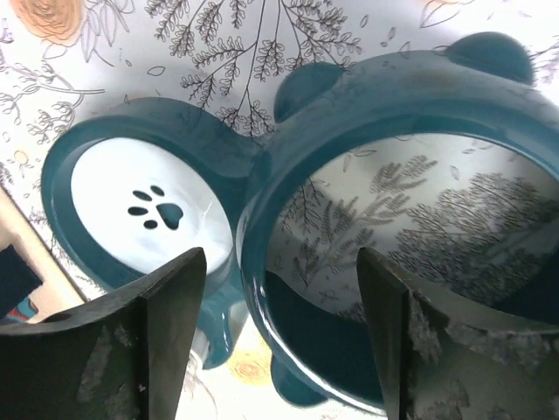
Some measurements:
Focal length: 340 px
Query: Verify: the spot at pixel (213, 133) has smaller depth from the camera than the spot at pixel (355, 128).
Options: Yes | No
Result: No
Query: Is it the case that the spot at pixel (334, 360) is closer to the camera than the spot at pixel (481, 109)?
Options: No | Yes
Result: No
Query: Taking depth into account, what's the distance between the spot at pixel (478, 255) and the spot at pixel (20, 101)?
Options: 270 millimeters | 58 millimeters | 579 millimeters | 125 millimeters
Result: 270 millimeters
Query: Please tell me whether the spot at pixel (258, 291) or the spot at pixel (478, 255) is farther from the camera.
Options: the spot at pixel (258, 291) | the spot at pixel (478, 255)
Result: the spot at pixel (478, 255)
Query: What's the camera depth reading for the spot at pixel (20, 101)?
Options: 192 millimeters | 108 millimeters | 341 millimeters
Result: 192 millimeters
